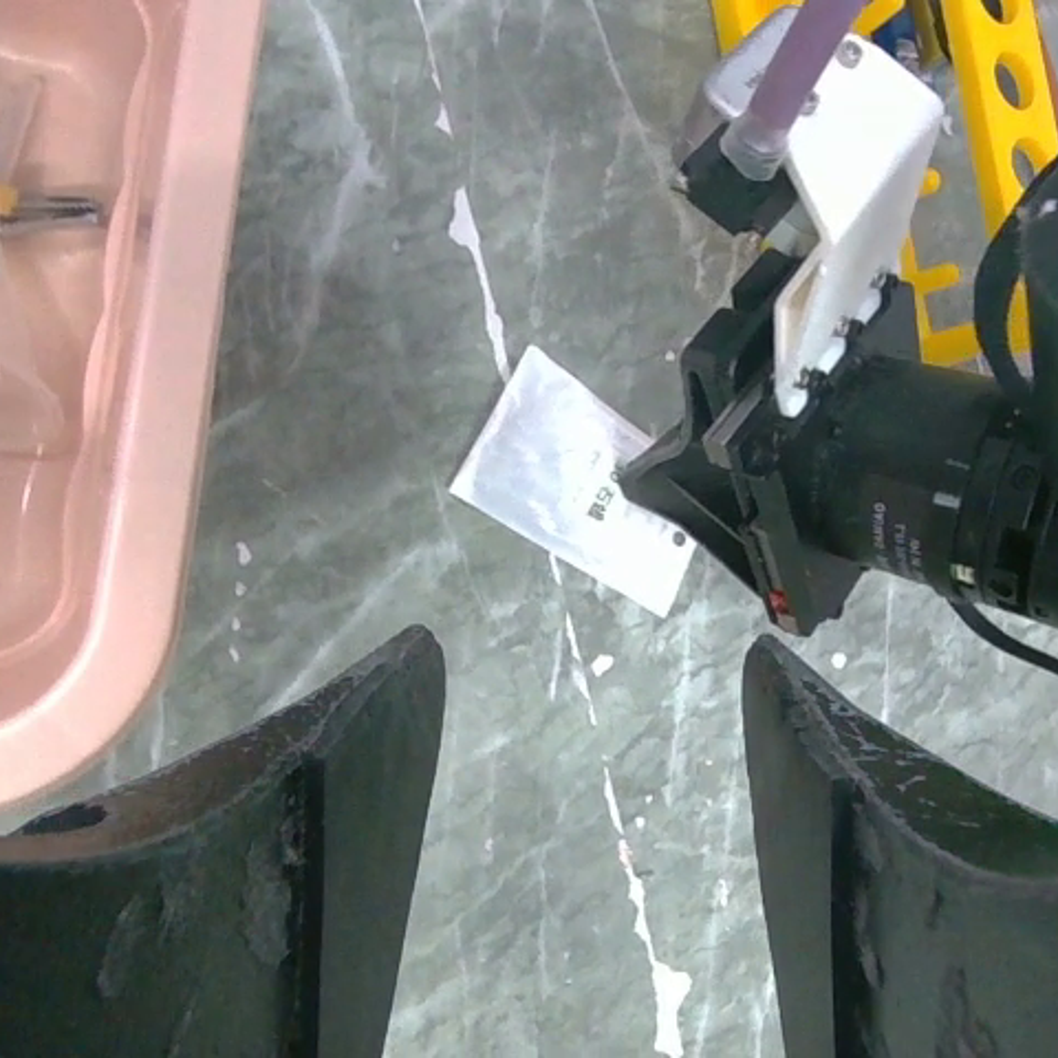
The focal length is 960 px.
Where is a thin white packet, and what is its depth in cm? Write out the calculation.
Position in the image: (552, 450)
Edge pixels: (553, 555), (631, 425)
Size in the image = √((631 − 553)² + (555 − 425)²) = 152 px
Actual size ≈ 5.9 cm
Depth = focal length × actual size ÷ size in the image = 960 × 5.9 ÷ 152 = 37.3 cm
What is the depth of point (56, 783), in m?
0.142
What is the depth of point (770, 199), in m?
0.201
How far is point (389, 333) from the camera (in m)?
0.318
